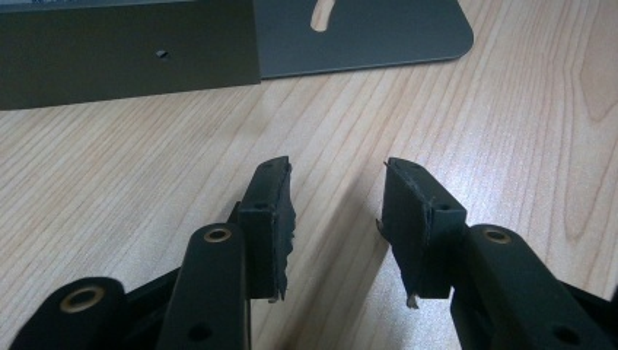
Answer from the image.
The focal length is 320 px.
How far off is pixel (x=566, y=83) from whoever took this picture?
14.2 cm
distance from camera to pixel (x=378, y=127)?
12.6 cm
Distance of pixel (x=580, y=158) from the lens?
12.7 cm
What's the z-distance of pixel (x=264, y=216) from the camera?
6.9 cm
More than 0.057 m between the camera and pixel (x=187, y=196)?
yes
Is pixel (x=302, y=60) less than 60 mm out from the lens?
no
